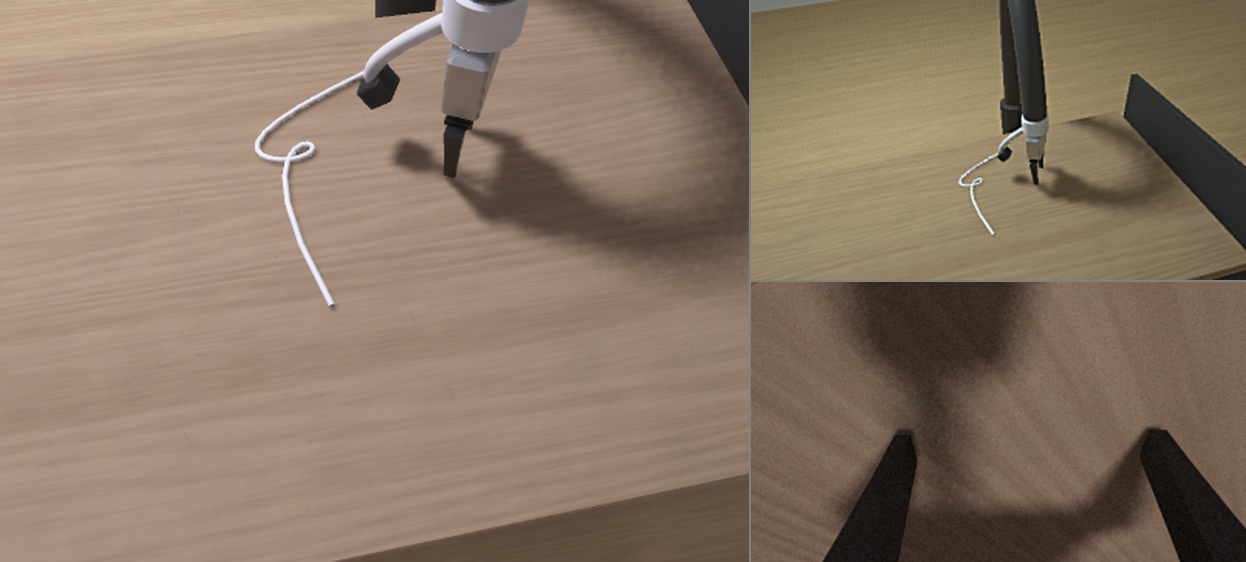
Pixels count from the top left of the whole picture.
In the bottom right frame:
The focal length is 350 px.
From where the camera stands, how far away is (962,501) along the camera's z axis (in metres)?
0.13

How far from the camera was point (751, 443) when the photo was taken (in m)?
0.10

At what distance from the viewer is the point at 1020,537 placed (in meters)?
0.15

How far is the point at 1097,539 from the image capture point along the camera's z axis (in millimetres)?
152

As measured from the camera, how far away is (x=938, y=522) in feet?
0.46

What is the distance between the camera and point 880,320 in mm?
69
